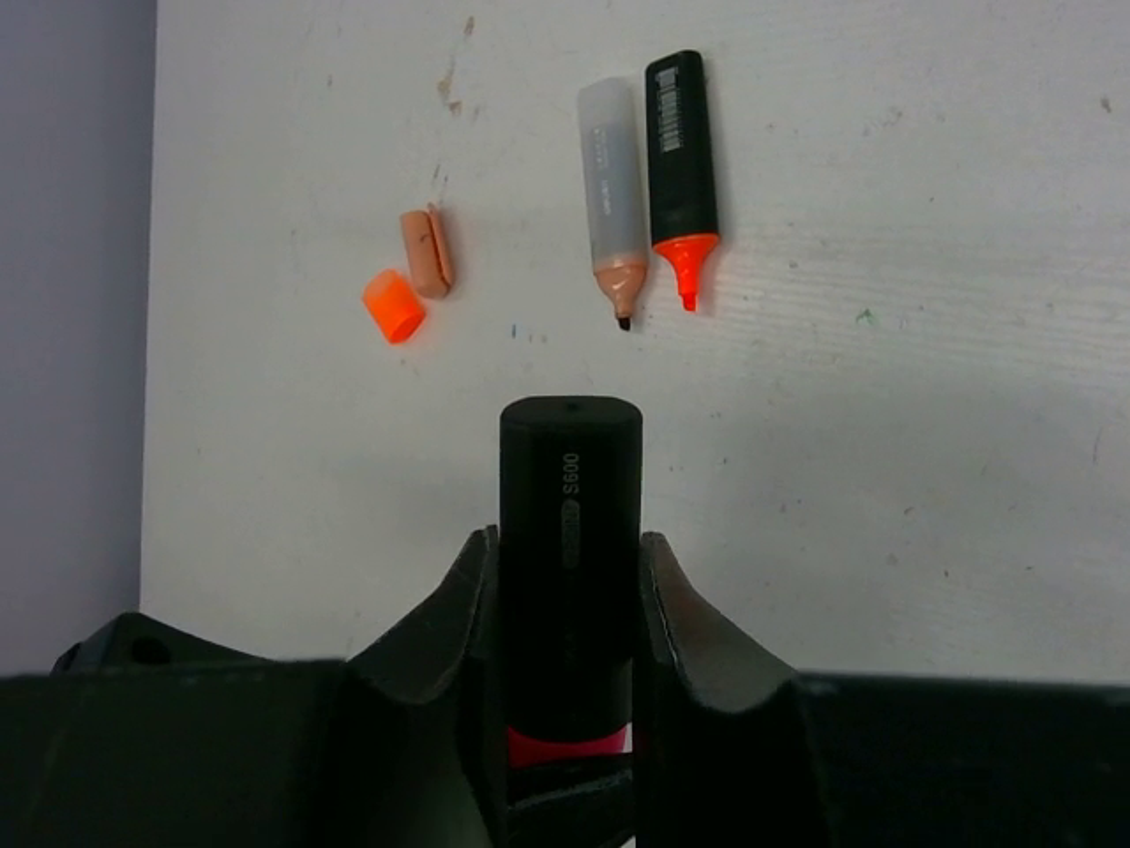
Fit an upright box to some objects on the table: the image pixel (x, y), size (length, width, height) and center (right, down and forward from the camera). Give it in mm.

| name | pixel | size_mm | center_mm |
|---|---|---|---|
| tan pen cap | [431, 272] | [43, 15, 21] | [-64, -84, 345] |
| orange pen cap | [391, 301] | [33, 23, 16] | [-87, -61, 365] |

